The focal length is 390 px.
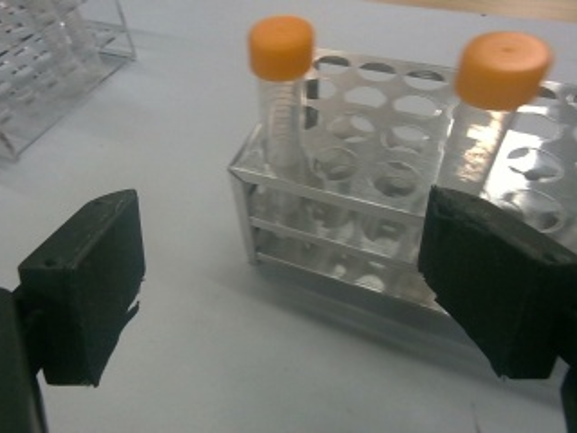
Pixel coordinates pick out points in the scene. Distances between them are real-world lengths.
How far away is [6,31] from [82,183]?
0.126 m

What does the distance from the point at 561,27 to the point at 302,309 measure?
351mm

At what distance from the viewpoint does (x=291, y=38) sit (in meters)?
0.118

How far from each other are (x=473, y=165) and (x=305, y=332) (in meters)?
0.110

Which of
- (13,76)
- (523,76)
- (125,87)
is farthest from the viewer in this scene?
(125,87)

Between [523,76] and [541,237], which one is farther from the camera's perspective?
[523,76]

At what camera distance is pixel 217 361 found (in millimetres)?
184

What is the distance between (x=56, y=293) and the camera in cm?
6.5

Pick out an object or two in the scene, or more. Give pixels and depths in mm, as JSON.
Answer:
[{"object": "metal rack", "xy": [377, 179], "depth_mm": 155}]

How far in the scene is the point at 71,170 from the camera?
270mm

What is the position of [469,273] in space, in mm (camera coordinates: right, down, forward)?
(38, 12, 86)

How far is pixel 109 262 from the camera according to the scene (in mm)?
78

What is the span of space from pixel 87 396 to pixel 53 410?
0.052 ft

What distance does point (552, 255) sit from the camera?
0.239 ft

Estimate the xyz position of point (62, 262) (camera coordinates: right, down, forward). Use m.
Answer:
(-0.040, 0.008, 0.066)

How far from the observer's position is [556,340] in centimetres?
7.5

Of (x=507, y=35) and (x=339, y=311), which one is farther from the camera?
(x=339, y=311)

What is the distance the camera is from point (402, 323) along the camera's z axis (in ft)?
0.640
